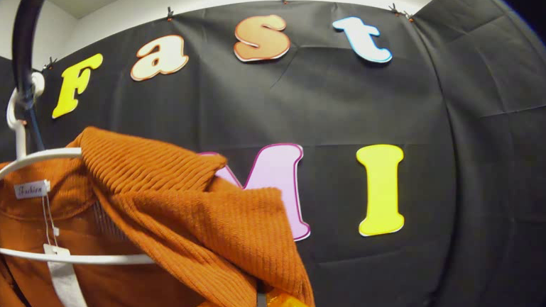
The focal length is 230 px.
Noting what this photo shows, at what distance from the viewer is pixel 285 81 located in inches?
26.56

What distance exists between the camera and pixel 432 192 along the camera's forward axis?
23.12 inches

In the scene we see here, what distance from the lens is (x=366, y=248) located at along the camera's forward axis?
558 mm

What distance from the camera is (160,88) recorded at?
678 mm

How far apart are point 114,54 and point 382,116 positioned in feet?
3.456

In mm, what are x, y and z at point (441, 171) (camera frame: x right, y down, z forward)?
(572, 47, 601)

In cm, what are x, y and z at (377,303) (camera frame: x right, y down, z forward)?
(36.2, 52.8, 52.0)

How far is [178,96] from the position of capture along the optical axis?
673 millimetres

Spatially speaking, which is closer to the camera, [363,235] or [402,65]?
[363,235]

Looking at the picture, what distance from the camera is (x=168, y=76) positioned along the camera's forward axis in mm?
689

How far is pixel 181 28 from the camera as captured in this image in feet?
2.448

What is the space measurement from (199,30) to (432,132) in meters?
0.942

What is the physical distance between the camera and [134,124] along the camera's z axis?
64.9cm

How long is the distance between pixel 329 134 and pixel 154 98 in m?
0.577

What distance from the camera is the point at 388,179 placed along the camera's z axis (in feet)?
1.961

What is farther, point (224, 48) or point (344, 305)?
point (224, 48)

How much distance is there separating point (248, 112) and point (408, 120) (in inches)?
20.24

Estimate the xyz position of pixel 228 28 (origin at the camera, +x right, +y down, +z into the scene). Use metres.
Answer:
(-0.153, -0.552, 0.734)

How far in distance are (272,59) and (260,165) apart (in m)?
0.402

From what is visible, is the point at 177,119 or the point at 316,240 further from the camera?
the point at 177,119

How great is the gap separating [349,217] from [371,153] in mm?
215
